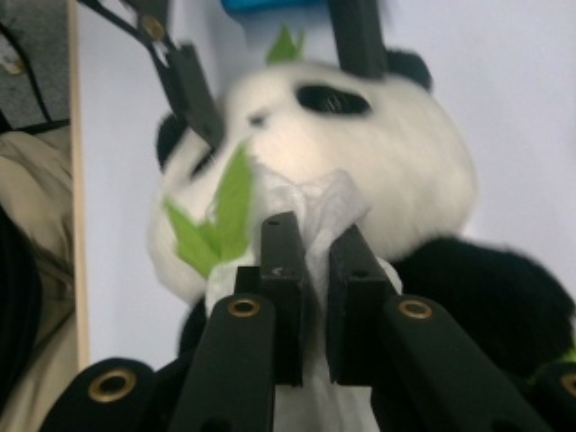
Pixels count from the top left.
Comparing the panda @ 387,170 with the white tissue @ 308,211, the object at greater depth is the panda.
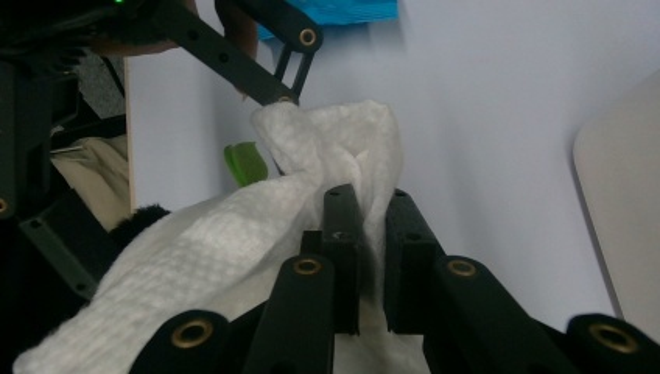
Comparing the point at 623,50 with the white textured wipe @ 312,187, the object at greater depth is the point at 623,50.
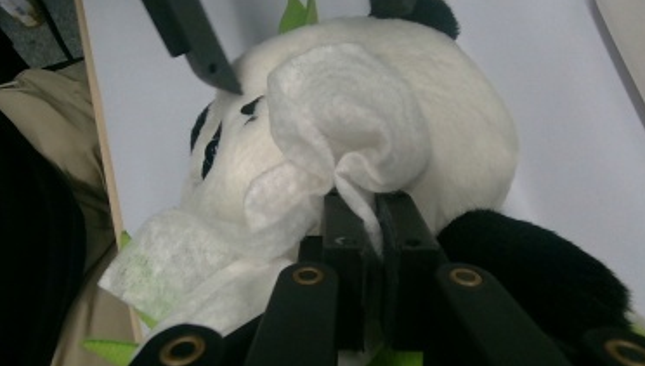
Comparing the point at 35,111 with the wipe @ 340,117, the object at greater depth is the point at 35,111.
